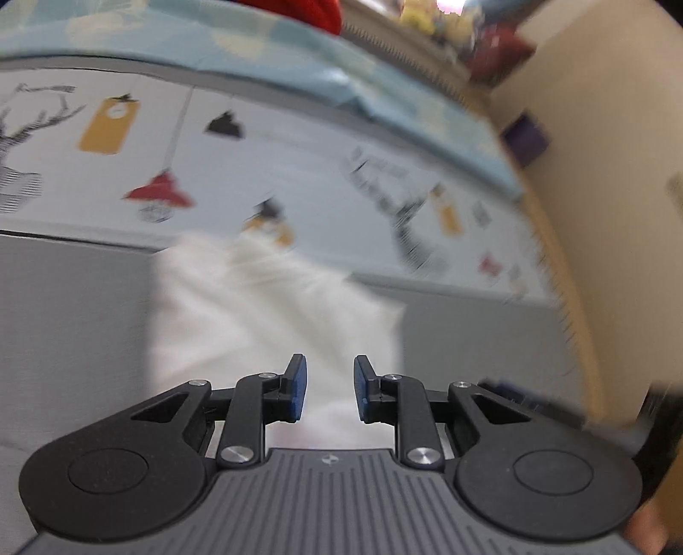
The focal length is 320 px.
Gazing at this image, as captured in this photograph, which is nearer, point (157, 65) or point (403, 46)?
point (157, 65)

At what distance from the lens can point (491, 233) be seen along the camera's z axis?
701 millimetres

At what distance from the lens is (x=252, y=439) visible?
0.216 ft

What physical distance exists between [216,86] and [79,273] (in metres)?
0.388

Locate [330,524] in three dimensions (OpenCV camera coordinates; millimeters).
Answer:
(0, 40, 42)

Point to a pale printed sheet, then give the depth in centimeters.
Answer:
(299, 162), 44.3 centimeters

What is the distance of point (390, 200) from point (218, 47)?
0.444 meters

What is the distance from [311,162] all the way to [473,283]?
13.99 inches

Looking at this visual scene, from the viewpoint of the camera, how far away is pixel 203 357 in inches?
8.91

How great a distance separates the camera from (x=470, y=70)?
1158 millimetres

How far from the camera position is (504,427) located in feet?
0.213

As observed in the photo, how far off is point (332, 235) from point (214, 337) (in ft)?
0.736

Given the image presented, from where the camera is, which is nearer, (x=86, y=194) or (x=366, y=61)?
(x=86, y=194)

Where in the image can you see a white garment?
[273, 308]

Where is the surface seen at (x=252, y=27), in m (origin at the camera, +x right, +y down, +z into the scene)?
(-0.177, -0.564, 0.507)

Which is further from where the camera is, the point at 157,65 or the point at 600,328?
the point at 600,328

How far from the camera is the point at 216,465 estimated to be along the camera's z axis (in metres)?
0.058

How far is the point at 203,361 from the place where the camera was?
22.5 cm

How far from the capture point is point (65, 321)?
0.202 meters
